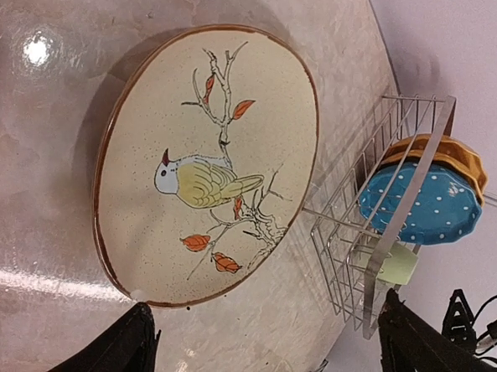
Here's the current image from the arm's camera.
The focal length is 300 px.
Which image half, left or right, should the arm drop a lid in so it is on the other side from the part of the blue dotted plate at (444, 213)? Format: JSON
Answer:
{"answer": "left"}
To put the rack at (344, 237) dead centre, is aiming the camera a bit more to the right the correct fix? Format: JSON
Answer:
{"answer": "yes"}
